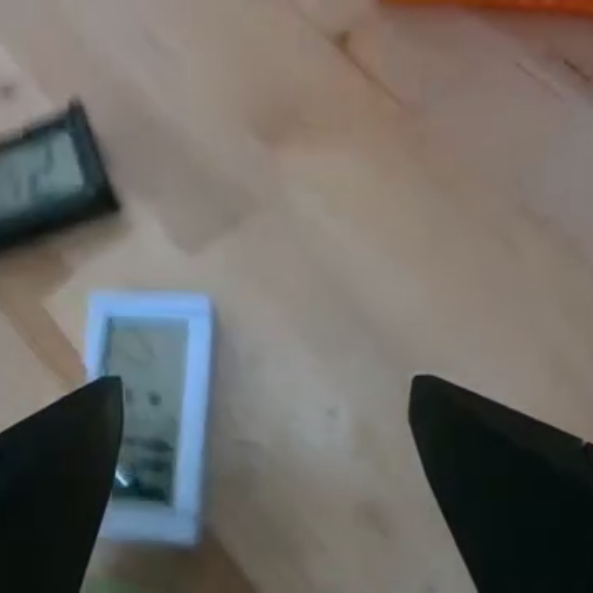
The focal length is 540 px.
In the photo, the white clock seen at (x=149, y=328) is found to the left of the gripper.
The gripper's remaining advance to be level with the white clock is 3.4 cm.
